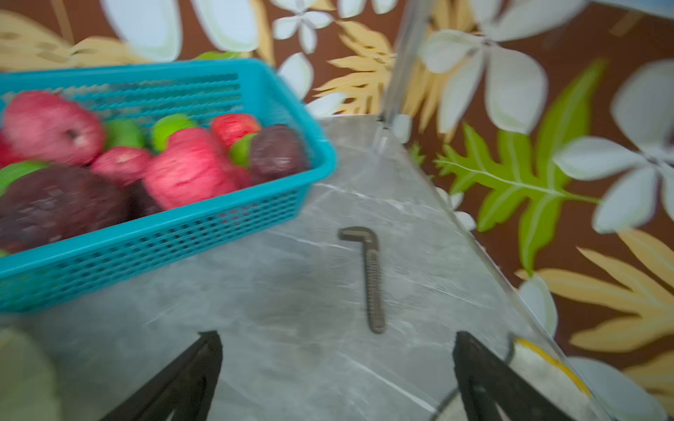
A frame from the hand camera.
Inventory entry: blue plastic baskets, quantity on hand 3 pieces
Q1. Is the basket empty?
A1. No, it is filled with what look like red, green and dark purple fruits.

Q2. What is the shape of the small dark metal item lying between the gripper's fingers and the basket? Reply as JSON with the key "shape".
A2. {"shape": "a thin rod with a short bend at one end, like an L or a hook"}

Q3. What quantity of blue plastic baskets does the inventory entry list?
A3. 3 pieces

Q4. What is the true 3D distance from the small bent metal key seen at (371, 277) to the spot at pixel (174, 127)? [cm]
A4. My estimate is 31.4 centimeters.

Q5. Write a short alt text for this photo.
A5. A gripper points at a small bent metal tool on a gray surface, with a blue basket of fruit-like items and a leafy, flowered backdrop behind it.

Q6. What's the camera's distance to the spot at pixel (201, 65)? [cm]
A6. Maybe 33.5 centimeters.

